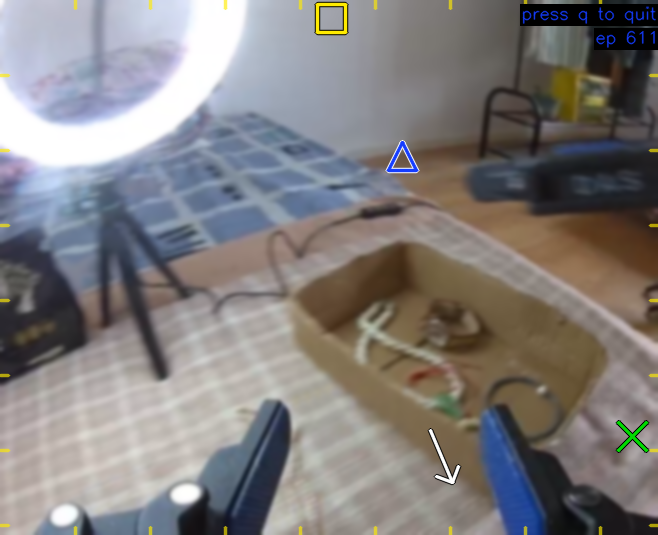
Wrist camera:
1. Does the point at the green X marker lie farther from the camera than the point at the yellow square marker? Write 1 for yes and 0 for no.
0
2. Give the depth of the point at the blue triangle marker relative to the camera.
Estimated at 2.00 meters.
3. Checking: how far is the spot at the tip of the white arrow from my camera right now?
0.29 meters or so.
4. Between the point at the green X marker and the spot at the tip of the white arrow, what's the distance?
approx 0.18 meters
